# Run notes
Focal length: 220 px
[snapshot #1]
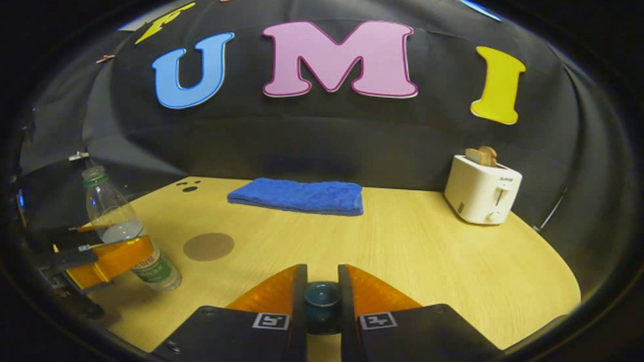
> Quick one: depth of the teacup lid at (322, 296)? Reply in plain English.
The depth at the teacup lid at (322, 296) is 102 mm.
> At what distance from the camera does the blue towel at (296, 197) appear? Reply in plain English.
In camera coordinates, the blue towel at (296, 197) has a depth of 559 mm.
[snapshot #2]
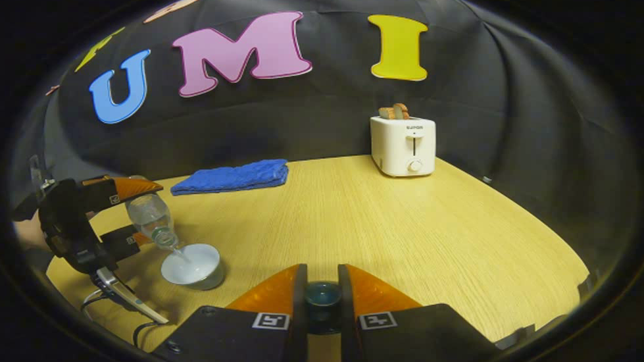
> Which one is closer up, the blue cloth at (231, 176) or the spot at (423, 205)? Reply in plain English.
Checking the blue cloth at (231, 176) against the spot at (423, 205), the one with less depth is the spot at (423, 205).
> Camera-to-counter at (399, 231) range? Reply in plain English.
As far as I can tell, the counter at (399, 231) is 312 mm from the camera.
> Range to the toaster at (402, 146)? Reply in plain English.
The range from the camera to the toaster at (402, 146) is 487 mm.
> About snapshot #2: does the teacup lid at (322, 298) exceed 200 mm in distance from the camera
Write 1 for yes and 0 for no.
0
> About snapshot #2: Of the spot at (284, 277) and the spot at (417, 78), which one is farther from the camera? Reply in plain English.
Of the spot at (417, 78) and the spot at (284, 277), the more distant from the viewpoint is the spot at (417, 78).
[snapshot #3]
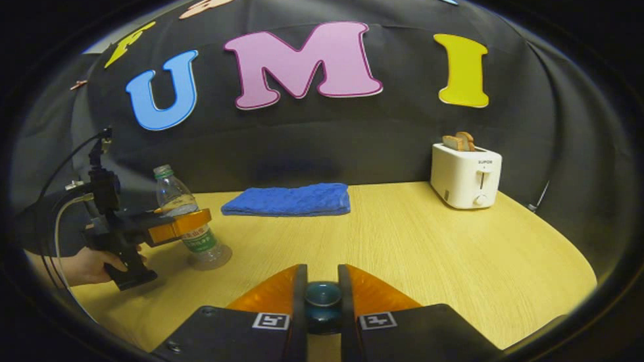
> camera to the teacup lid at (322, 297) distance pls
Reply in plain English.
Seen from the camera, the teacup lid at (322, 297) lies at a depth of 102 mm.
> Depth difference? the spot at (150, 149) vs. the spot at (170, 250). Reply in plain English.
Relative to the camera, the spot at (150, 149) is deeper than the spot at (170, 250) by 210 mm.
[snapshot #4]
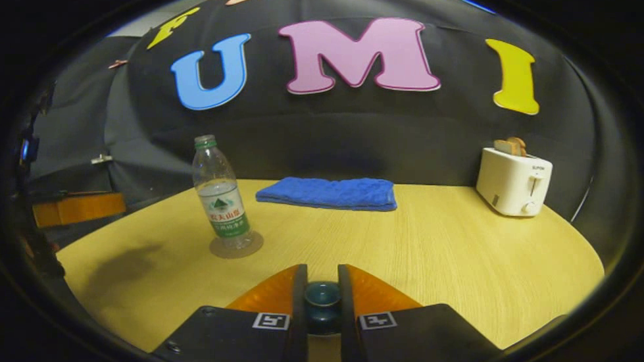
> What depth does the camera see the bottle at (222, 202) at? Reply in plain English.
The photo places the bottle at (222, 202) at a depth of 298 mm.
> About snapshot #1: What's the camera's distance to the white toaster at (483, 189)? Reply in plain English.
Looking through the camera, the white toaster at (483, 189) is about 400 mm away.
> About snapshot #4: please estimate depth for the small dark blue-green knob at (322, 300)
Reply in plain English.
The small dark blue-green knob at (322, 300) lies at roughly 99 mm from the camera.
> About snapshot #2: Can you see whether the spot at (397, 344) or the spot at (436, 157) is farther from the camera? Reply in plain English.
Depth comparison of the spot at (397, 344) and the spot at (436, 157): the farther is the spot at (436, 157).
